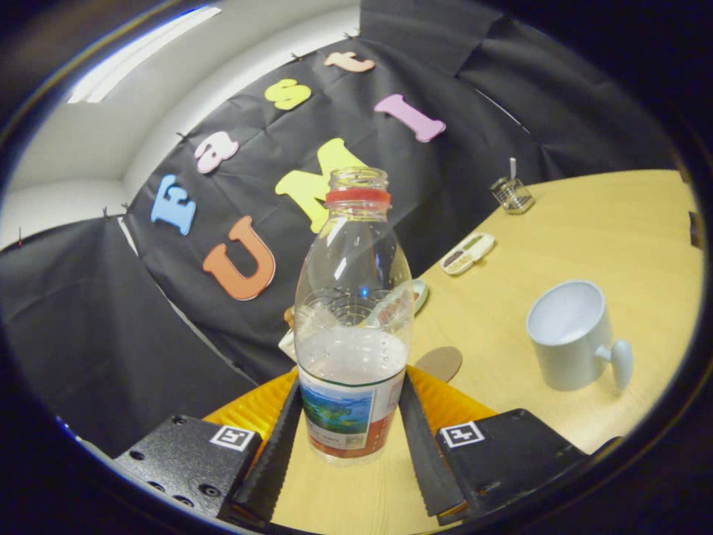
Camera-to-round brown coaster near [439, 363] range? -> 35.0cm
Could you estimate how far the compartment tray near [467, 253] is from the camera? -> 64.8cm
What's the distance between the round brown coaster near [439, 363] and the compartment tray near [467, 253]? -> 42.1cm
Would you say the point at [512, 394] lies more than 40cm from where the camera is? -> no
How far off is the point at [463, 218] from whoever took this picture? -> 83.7cm
